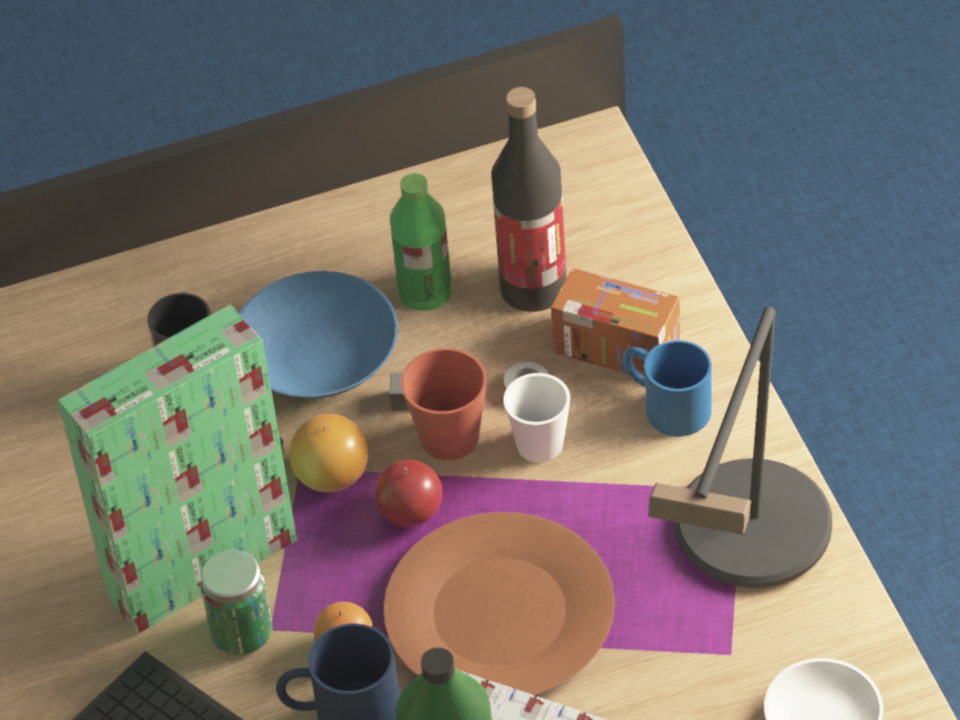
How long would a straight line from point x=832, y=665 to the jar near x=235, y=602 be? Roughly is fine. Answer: 0.6 metres.
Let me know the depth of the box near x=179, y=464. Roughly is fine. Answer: 3.1 metres.
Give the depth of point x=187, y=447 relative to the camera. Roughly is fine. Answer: 3.1 metres.
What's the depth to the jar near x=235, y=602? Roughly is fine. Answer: 3.1 metres.
